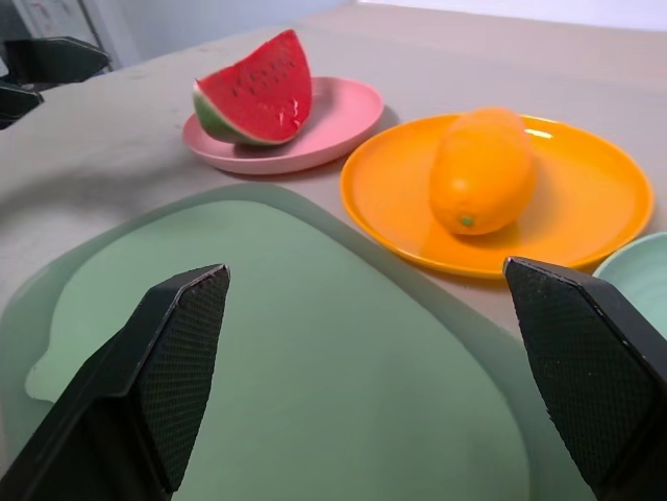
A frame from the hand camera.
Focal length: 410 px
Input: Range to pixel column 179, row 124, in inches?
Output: 18.3 in
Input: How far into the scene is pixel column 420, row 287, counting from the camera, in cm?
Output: 22.9 cm
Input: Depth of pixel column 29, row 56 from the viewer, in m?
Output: 0.280 m
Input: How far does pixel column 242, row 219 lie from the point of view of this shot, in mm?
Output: 296 mm
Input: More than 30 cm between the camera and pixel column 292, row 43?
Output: Yep
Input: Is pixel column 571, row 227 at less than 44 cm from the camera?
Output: Yep
